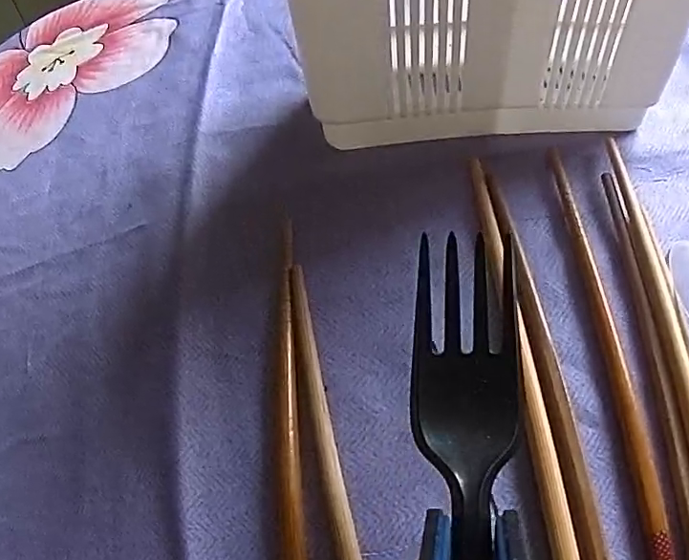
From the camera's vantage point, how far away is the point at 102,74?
0.951 feet

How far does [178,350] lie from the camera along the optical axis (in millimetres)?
197

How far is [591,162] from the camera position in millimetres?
214

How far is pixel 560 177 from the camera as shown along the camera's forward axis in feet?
0.69

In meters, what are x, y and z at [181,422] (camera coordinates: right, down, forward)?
(-0.055, 0.044, 0.184)

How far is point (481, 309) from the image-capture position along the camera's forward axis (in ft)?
0.44

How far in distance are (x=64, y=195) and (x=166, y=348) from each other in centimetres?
10.4

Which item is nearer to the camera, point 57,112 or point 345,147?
point 345,147

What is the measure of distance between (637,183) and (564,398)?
97 millimetres

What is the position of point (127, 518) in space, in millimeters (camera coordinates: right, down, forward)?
(-73, 72, 171)

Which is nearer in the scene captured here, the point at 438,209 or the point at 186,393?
the point at 186,393

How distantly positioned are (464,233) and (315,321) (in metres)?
0.06

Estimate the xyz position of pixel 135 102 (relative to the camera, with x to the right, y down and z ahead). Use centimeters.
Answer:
(-10.5, -8.9, 26.9)

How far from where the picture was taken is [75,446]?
186 millimetres

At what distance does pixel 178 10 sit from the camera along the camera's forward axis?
308mm

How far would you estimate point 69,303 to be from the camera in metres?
0.21

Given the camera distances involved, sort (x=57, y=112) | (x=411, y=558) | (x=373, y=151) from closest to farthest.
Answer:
(x=411, y=558) < (x=373, y=151) < (x=57, y=112)

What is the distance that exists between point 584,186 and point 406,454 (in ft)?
0.40

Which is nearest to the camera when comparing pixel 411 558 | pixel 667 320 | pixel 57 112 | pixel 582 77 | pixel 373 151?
pixel 411 558

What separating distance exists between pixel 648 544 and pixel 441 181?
14.5 cm

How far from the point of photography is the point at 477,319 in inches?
5.32

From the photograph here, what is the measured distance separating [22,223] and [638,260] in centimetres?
25.9

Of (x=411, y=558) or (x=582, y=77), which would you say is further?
(x=582, y=77)
